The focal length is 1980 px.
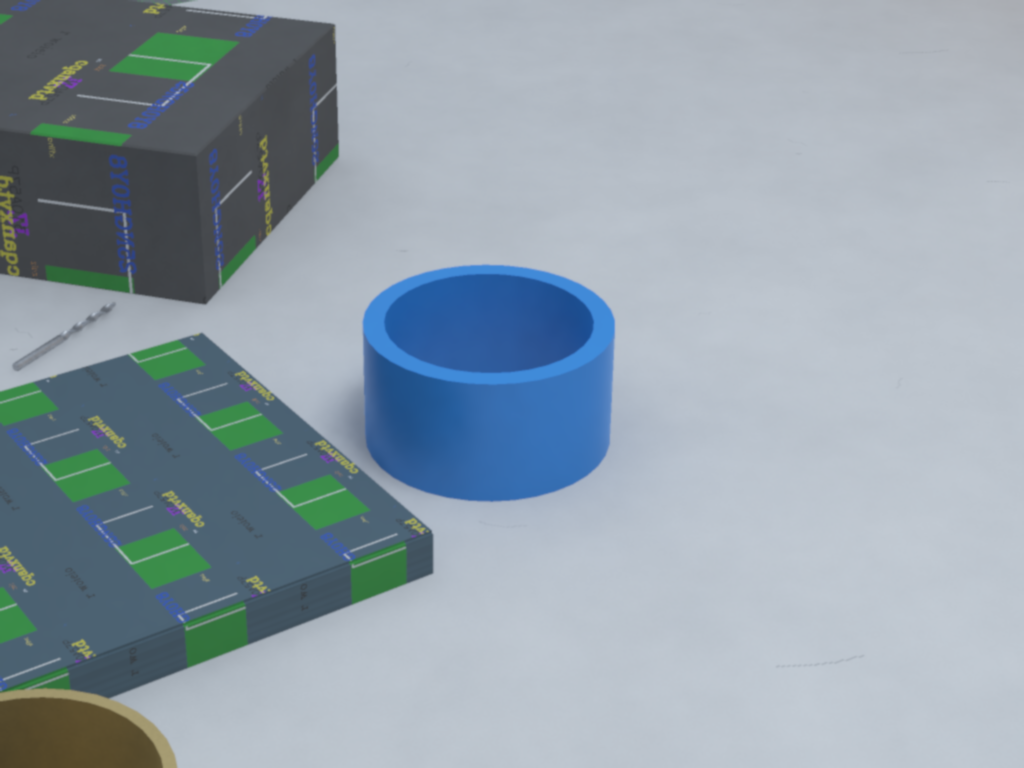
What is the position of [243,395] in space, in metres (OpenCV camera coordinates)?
(-0.099, 0.004, 0.728)

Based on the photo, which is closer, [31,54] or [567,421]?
[567,421]

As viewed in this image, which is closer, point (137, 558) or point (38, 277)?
point (137, 558)

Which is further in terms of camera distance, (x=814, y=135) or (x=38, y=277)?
(x=814, y=135)

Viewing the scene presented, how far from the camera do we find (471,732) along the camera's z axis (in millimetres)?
592

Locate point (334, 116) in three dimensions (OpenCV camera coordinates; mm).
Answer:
(-85, -128, 944)

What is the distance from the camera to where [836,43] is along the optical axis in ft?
3.640

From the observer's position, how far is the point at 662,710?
60.2 centimetres

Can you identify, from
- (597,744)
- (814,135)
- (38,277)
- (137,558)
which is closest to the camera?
(597,744)

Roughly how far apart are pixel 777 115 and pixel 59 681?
21.84 inches

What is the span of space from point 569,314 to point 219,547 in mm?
171

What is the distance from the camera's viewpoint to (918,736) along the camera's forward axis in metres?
0.593

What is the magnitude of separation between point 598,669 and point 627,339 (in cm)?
21.7

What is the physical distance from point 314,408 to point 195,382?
0.155ft

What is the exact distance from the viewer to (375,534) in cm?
65.1

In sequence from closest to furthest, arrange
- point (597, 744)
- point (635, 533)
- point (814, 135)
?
point (597, 744)
point (635, 533)
point (814, 135)

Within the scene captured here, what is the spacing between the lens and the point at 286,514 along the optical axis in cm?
66.1

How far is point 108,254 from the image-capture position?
0.826 m

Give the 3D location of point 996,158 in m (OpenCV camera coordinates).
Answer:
(0.238, -0.111, 0.972)

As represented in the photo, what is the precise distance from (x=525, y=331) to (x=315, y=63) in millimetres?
219

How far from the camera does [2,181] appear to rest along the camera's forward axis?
82.3 cm

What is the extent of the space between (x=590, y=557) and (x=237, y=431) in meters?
0.136

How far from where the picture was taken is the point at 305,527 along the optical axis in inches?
25.76
